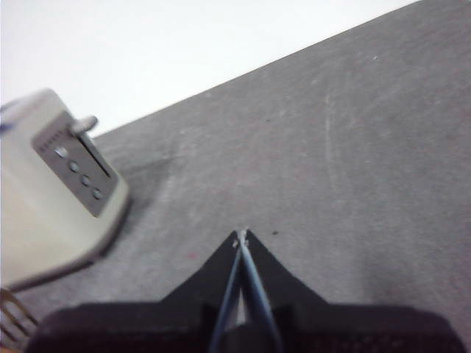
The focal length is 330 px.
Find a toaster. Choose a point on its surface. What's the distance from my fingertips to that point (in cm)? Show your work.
Where the fingertips would meet: at (244, 255), depth ≈ 12.3 cm
Toaster: at (45, 198), depth ≈ 34.0 cm
Forward = object depth - fingertip depth = 34.0 - 12.3 = 21.7 cm
Right of the fingertips ≈ -20.1 cm
Down from the fingertips ≈ -0.6 cm
Total distance = √(forward² + right² + down²) = √(21.7² + (-20.1)² + (-0.6)²) = 29.6 cm
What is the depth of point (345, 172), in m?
0.336
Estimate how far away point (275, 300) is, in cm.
8.0
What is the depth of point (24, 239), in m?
0.355
